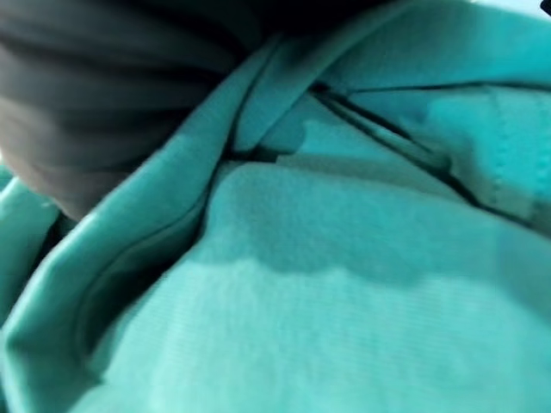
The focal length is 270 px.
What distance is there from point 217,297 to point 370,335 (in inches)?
1.56

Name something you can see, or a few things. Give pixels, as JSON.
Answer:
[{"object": "cloth", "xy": [344, 301]}]

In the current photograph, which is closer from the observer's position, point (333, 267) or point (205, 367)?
point (205, 367)

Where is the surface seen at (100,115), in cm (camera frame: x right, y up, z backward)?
(-4.1, 2.6, -7.0)

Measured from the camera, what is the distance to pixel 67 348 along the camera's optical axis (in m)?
0.08

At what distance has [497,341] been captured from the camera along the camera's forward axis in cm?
6.3

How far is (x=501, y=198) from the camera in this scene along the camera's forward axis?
0.249 feet

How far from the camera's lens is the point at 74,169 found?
0.08 meters

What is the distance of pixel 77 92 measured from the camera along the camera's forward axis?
6.5 centimetres

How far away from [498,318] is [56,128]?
0.12 meters

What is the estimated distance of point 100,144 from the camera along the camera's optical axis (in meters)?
0.08

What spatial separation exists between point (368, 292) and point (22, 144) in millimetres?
105

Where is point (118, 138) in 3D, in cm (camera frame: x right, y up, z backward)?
(-3.9, 2.2, -7.5)

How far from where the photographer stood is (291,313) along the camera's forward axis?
7.0 centimetres

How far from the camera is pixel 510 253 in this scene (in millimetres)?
63
